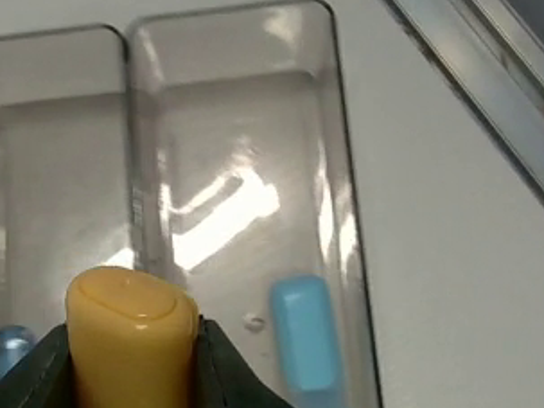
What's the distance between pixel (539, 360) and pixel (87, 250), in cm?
19.3

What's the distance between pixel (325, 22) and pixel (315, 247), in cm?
10.4

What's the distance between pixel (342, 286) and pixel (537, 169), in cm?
10.0

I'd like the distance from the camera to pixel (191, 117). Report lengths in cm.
32.3

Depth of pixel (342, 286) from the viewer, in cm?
30.4

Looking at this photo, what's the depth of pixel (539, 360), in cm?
30.2

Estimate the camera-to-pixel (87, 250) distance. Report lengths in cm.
30.4

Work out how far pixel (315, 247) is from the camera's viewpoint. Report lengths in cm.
30.9

